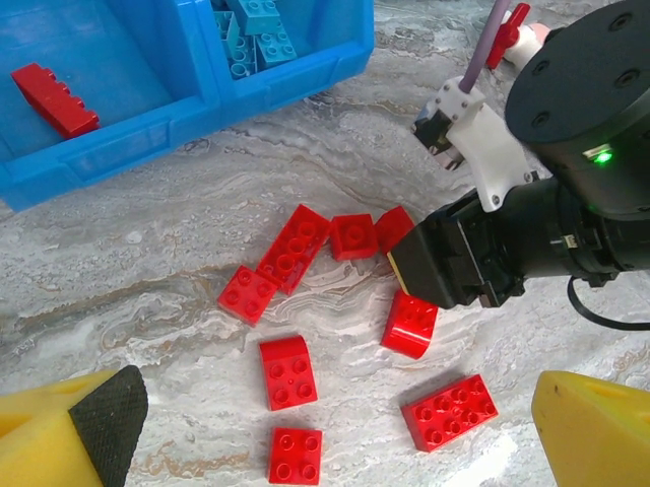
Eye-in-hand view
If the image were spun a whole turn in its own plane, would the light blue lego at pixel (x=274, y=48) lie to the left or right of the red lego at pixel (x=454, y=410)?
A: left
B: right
A: left
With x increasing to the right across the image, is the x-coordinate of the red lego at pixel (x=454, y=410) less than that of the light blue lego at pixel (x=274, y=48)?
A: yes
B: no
B: no
